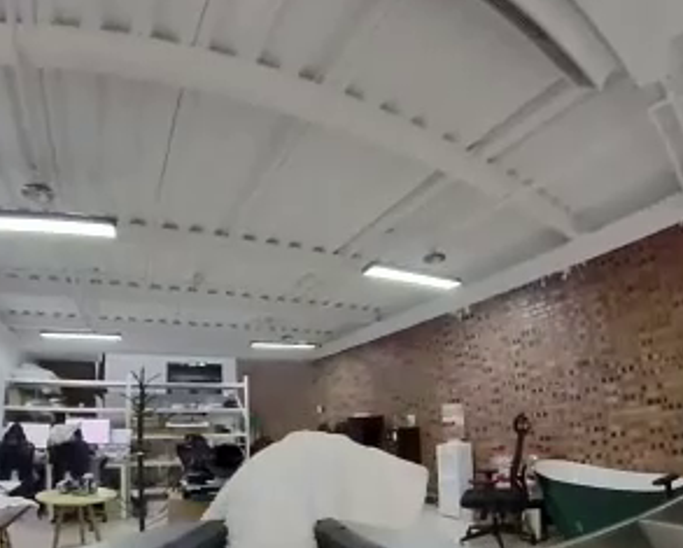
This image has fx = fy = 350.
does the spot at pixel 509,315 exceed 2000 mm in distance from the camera Yes.
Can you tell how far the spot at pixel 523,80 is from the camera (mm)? Approx. 1873 mm.
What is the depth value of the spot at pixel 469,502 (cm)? Approx. 274.7 cm.
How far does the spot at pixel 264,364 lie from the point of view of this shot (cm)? Approx. 550.8 cm.
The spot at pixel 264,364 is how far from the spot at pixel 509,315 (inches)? Approx. 146.2 in.
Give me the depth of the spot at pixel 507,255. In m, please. Approx. 3.855 m.
